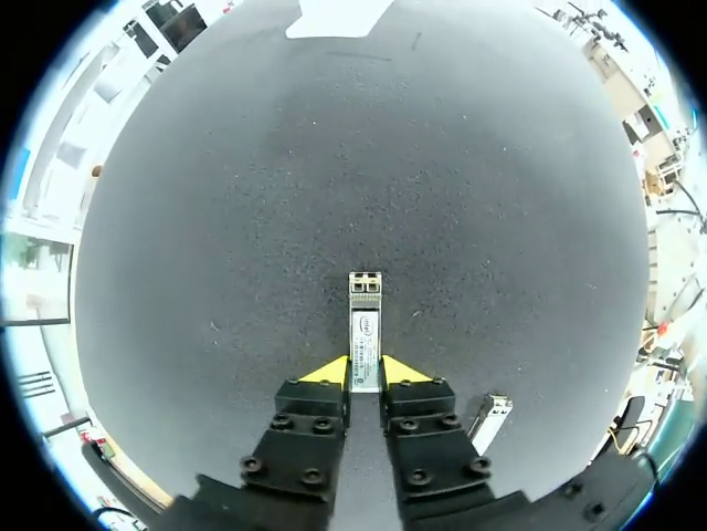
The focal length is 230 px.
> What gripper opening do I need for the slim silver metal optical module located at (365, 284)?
0.014 m.
